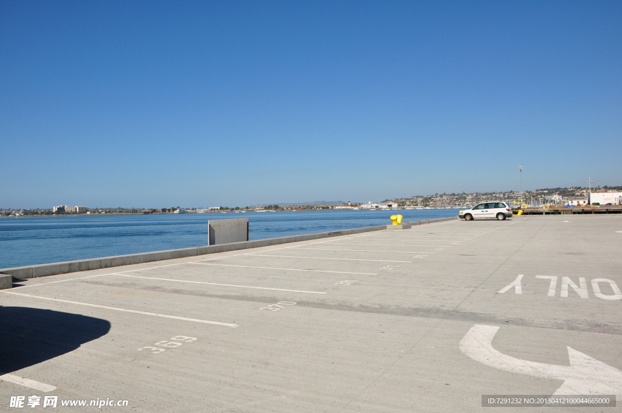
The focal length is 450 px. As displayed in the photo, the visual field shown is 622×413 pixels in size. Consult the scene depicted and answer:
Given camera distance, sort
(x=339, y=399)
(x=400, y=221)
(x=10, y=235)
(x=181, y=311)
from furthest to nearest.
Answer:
(x=10, y=235)
(x=400, y=221)
(x=181, y=311)
(x=339, y=399)

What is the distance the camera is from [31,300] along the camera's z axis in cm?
830

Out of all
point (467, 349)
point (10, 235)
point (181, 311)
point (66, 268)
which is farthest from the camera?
point (10, 235)

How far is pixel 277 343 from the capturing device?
5.68 meters

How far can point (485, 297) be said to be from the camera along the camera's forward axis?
835 centimetres

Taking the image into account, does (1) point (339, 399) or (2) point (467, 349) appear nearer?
(1) point (339, 399)

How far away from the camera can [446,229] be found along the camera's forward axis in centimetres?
2959

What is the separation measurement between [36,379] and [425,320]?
196 inches

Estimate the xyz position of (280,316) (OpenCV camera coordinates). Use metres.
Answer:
(-0.47, 1.72, 7.12)

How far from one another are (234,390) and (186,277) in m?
7.01

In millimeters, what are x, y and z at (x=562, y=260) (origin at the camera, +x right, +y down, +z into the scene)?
(7437, 1606, 13422)

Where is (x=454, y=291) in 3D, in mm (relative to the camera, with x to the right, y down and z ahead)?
(2833, 1683, 8961)

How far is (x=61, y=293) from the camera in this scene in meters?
9.00

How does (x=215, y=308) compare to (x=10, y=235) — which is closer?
(x=215, y=308)

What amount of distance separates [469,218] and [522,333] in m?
37.2

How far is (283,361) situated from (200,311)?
280cm

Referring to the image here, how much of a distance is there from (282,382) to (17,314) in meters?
5.18

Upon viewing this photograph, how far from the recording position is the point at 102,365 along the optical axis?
16.1ft

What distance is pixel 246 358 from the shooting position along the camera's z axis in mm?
5125

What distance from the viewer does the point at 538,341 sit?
5680 millimetres

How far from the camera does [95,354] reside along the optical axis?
5.25 m

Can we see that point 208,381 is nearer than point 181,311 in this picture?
Yes

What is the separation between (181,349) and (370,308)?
11.0 feet
